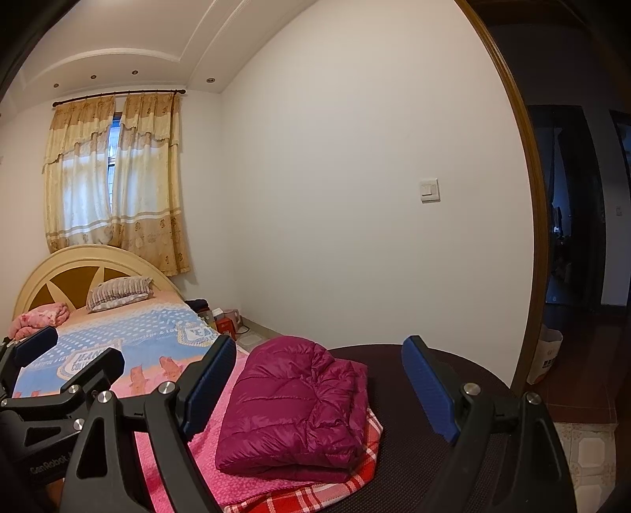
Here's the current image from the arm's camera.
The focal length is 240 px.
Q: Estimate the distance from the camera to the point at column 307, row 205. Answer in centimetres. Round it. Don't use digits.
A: one hundred forty-eight centimetres
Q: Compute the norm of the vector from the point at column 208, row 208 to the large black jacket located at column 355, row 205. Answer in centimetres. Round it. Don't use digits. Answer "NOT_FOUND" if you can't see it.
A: NOT_FOUND
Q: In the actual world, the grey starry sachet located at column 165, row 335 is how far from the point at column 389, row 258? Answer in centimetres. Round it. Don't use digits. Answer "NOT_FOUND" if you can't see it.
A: NOT_FOUND
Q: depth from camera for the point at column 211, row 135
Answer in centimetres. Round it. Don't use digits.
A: two hundred sixteen centimetres
